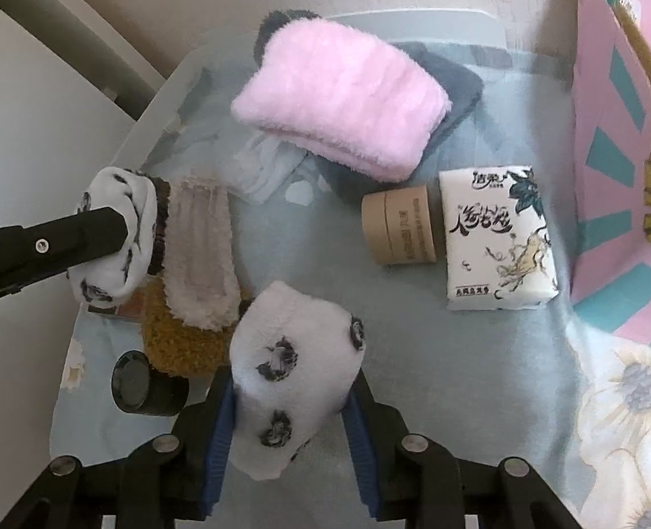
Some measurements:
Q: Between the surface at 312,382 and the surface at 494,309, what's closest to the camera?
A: The surface at 312,382
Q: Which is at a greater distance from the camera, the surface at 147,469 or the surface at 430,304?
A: The surface at 430,304
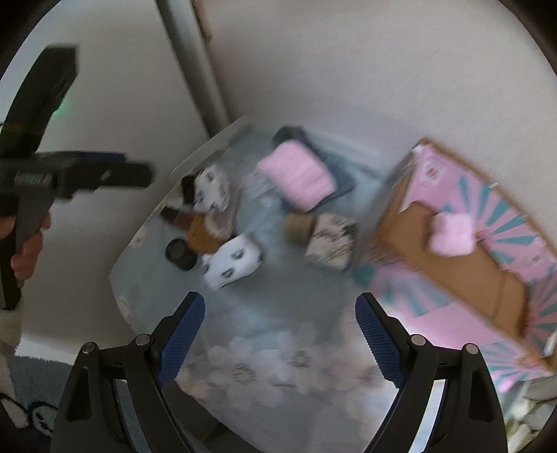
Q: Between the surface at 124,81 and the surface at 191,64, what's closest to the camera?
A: The surface at 124,81
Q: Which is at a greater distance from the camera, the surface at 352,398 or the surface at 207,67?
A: The surface at 207,67
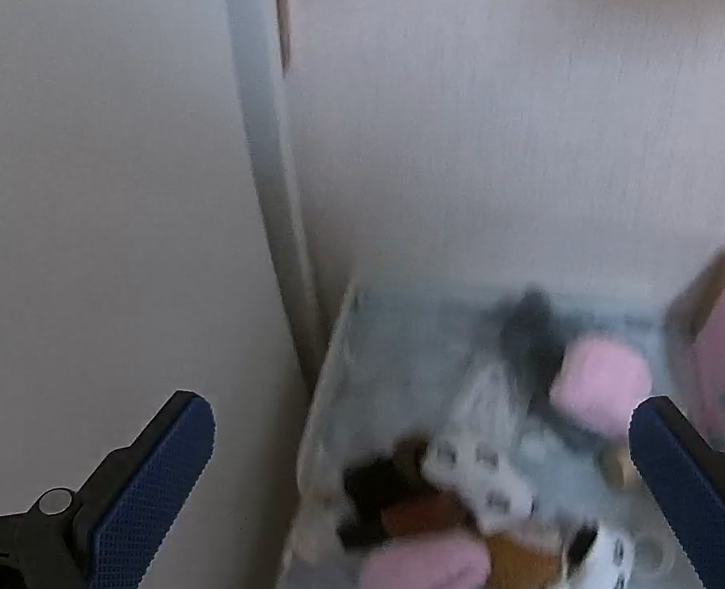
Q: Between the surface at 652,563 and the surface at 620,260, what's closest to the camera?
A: The surface at 652,563
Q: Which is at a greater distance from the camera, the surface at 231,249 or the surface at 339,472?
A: The surface at 339,472
